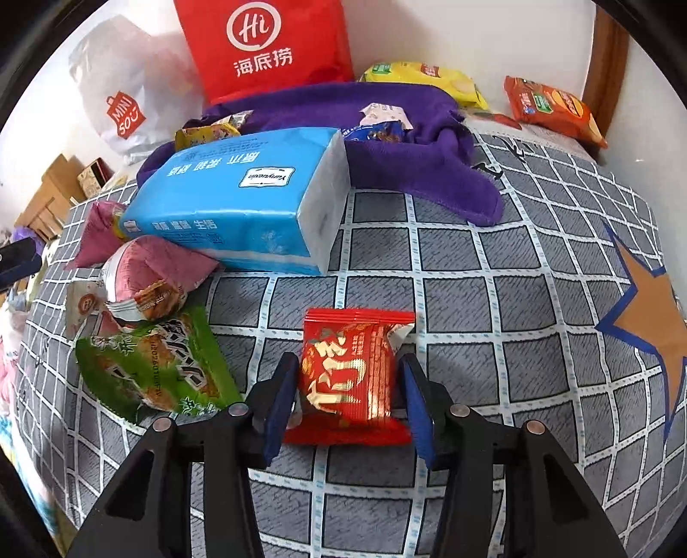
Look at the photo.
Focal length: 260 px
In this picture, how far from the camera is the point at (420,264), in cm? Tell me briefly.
The range from the camera to the point at (420,264) is 15.2 cm.
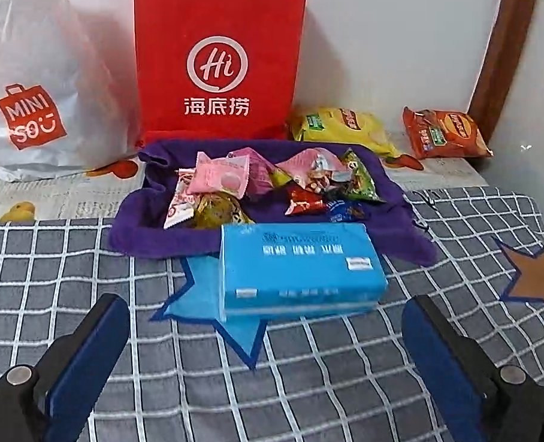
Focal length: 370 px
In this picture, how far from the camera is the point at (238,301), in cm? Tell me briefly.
The range from the camera to the point at (238,301) is 32.8 cm.
